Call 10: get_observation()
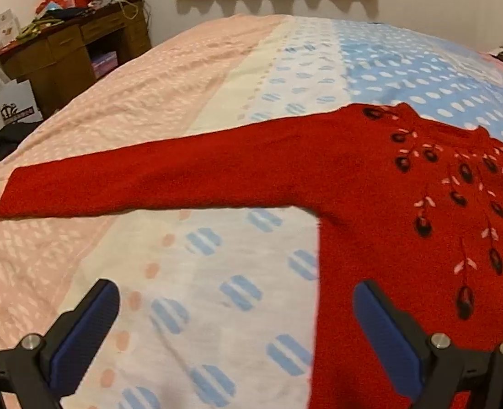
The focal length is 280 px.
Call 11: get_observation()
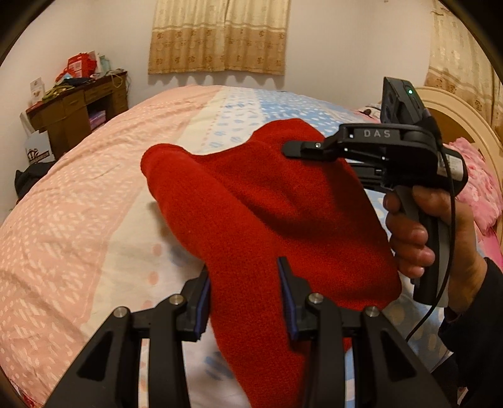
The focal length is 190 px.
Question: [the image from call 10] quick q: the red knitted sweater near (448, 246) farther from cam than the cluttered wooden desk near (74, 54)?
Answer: No.

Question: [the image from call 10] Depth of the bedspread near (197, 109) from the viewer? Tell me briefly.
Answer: Around 0.406 m.

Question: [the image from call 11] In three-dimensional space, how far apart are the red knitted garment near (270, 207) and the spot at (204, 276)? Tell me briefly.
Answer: Looks like 0.087 m.

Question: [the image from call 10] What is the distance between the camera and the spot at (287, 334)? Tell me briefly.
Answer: I'd estimate 0.174 m.

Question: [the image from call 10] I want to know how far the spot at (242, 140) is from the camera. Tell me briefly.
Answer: It's 0.327 m away.

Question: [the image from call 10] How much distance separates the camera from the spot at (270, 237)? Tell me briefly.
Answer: I'd estimate 0.233 m.

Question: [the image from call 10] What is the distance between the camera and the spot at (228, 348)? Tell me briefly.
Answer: The camera is 0.169 m from the spot at (228, 348).

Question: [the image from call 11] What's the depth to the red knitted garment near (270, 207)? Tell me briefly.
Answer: That's 0.163 m.

